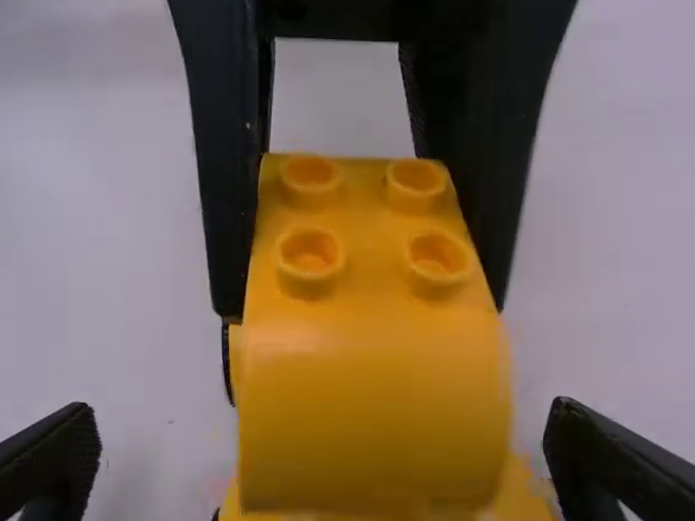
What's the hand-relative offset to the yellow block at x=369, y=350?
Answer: right 0.2in, up 1.6in, back 1.1in
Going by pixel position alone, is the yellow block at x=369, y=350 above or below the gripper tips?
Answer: above
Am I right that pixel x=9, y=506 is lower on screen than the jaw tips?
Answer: yes
